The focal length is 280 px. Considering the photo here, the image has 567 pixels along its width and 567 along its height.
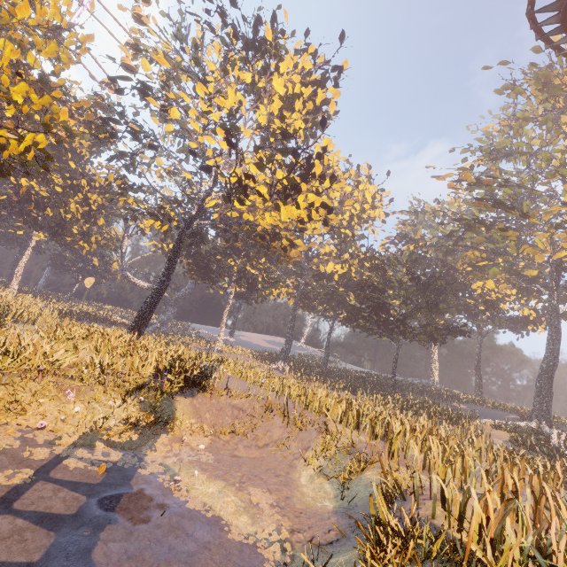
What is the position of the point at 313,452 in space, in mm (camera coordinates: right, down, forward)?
(1114, 6334, 10641)

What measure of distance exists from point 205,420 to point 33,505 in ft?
20.2

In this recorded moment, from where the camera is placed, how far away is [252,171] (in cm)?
2362

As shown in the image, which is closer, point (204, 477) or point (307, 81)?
point (204, 477)

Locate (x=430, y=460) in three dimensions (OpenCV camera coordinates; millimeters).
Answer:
(4845, 5840, 9367)

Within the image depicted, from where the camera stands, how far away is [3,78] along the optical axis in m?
9.30

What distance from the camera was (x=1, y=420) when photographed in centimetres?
838

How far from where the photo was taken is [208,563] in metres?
5.39

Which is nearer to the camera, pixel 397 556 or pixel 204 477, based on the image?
pixel 397 556

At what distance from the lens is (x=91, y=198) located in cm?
4047

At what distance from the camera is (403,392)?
122ft

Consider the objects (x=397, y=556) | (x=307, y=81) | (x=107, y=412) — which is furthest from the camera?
(x=307, y=81)

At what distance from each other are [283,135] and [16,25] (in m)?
14.2

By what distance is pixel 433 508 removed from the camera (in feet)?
19.7

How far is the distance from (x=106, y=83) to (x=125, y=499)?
3559cm

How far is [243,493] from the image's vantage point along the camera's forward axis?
301 inches

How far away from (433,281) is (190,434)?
31.1 meters

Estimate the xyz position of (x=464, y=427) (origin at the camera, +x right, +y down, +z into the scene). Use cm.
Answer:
(1360, 1081, 2128)

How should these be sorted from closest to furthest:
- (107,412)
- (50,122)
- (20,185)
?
(107,412), (50,122), (20,185)

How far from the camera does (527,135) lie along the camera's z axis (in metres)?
32.0

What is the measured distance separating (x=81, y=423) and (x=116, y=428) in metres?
1.01

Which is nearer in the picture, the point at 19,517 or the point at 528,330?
the point at 19,517

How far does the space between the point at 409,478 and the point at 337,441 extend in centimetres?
289
